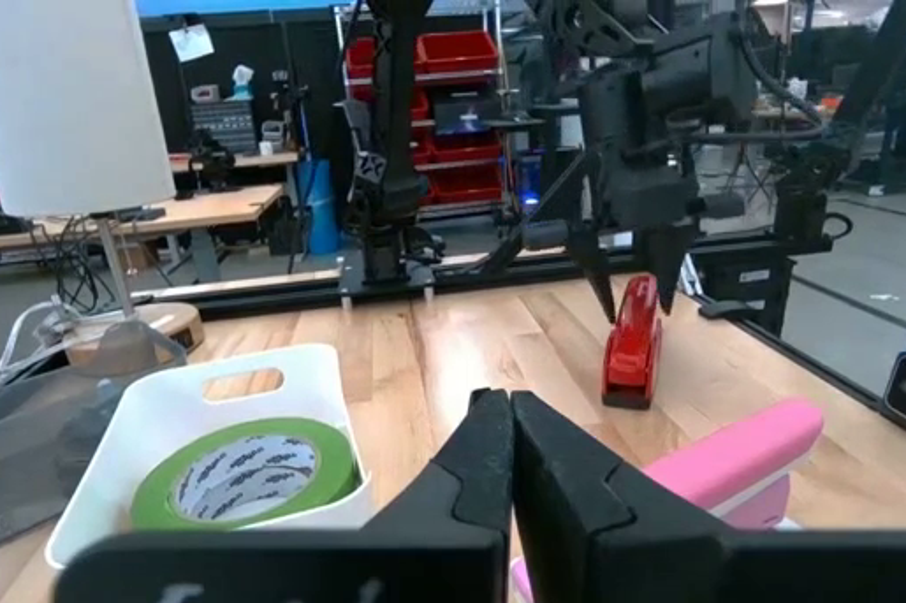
How far from the camera would you say the white bin at 164,415 is? Write numbers in words. three hundred eighty-six millimetres
The white bin at 164,415, left of the hand or right of it? left
Which way should the end effector shift to line up with the stapler at 637,331, left or right? right
how far is the stapler at 637,331 in front of gripper along the direction its pointing
Write numbers in words. three hundred fifty-one millimetres
